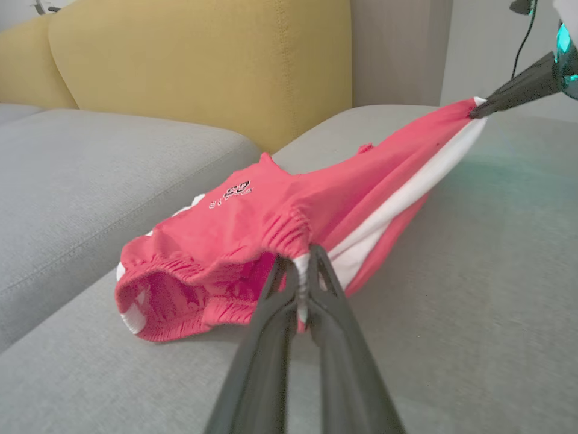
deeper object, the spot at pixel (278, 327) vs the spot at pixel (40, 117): spot at pixel (40, 117)
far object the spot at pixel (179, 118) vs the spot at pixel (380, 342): spot at pixel (179, 118)
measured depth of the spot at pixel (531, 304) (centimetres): 19.0
